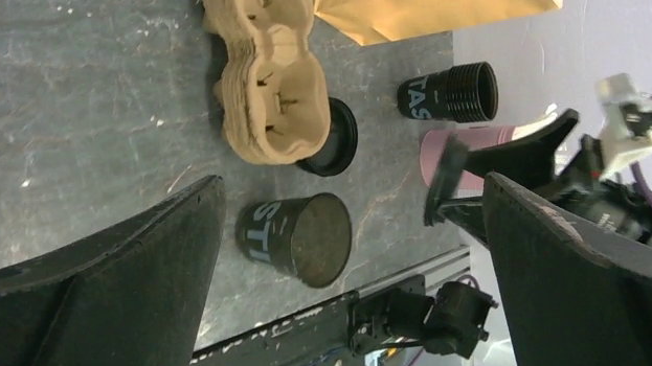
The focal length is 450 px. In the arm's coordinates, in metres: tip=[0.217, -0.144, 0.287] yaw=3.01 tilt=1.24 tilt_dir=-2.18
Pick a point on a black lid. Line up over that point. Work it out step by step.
Black lid: at (327, 164)
Spot straight below the gripper: (33, 181)
Error right in the image ≈ 0.298 m
Error up in the image ≈ 0.017 m
Image right, in the arm's axes = (cos(yaw), sin(yaw)) = (cos(3.01), sin(3.01)) = (-0.991, 0.131)
Image up, in the arm's axes = (-sin(yaw), cos(yaw)) = (-0.131, -0.991)
Move = error right × image right + error up × image up = 0.298 × (-0.991, 0.131) + 0.017 × (-0.131, -0.991) = (-0.298, 0.022) m
Goal = tip + move = (0.217, -0.144) + (-0.298, 0.022) = (-0.081, -0.122) m
Length of the move = √((-0.298)² + 0.022²) = 0.299 m
Lined up before moving (within 0.02 m)? 0.299 ≥ 0.02, so no
